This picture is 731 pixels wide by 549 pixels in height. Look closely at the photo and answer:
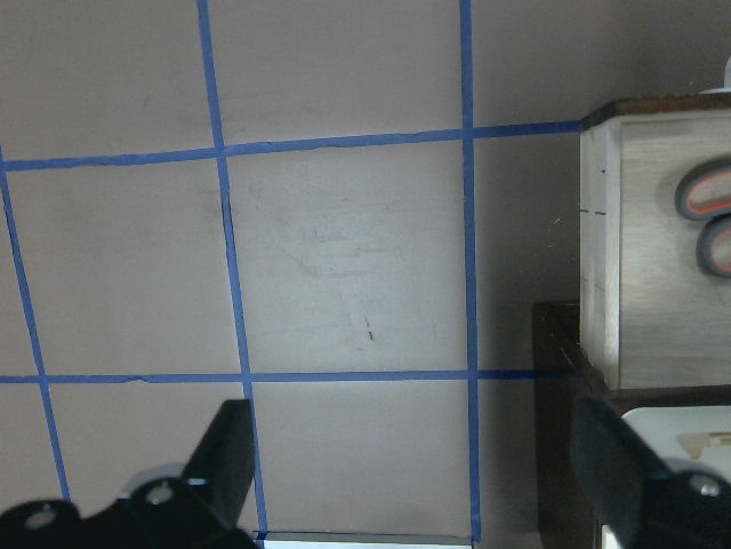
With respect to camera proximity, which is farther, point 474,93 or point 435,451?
point 435,451

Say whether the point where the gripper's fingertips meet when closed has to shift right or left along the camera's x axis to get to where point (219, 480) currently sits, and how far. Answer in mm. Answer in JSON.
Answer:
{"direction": "left", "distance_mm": 44}

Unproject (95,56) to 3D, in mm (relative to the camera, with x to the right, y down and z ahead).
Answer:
(-270, -209, 515)

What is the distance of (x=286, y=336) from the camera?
554mm

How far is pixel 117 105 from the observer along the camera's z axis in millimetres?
523

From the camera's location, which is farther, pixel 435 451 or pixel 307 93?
pixel 435 451

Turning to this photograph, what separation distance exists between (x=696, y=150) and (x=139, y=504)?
0.396 m

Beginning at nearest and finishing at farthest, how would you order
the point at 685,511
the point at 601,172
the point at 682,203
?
the point at 685,511
the point at 601,172
the point at 682,203

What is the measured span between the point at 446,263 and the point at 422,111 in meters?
0.144

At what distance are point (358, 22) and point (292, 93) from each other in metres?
0.087

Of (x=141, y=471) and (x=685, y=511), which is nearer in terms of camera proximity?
(x=685, y=511)

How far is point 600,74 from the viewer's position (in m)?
0.469

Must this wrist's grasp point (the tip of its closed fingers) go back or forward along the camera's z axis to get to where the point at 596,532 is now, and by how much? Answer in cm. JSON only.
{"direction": "forward", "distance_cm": 17.2}

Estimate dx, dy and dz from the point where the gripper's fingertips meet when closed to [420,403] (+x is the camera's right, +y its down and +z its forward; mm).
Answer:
(37, 96, 394)

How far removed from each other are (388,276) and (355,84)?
18.4 cm

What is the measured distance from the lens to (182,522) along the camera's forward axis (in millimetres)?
90

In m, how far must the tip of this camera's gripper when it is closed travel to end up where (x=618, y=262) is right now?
0.229

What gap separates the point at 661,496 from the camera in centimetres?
9.8

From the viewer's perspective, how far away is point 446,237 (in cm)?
51.4

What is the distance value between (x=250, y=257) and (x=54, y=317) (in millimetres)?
236

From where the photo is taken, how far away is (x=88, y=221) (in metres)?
0.552

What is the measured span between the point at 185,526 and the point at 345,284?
449 millimetres

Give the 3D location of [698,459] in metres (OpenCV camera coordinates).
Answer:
(0.159, 0.091, 0.262)

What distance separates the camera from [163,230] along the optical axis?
545 millimetres

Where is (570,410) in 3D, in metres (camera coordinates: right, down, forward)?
(0.140, 0.097, 0.380)

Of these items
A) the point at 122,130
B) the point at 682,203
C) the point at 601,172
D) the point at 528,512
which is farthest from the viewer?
the point at 528,512

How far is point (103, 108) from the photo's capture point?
0.524 metres
